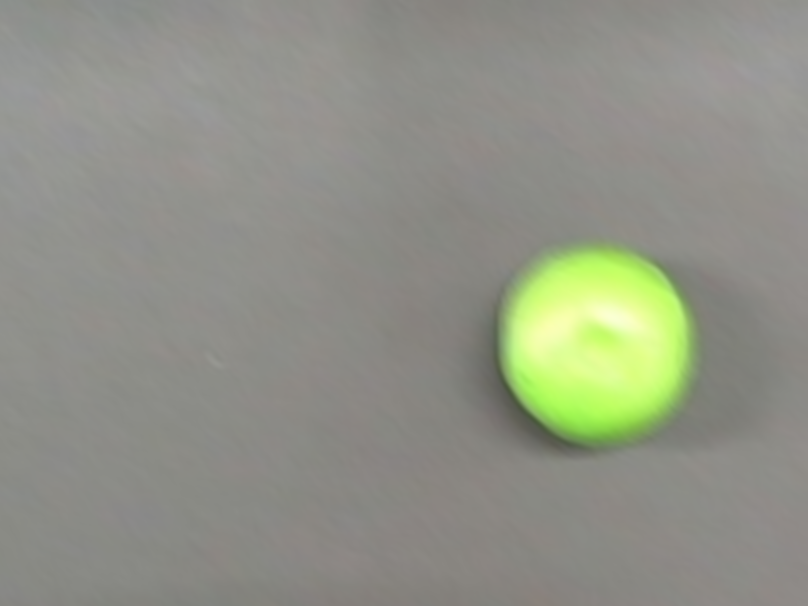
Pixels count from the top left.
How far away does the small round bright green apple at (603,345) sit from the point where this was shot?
51.6 cm
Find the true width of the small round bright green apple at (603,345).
7.5 cm
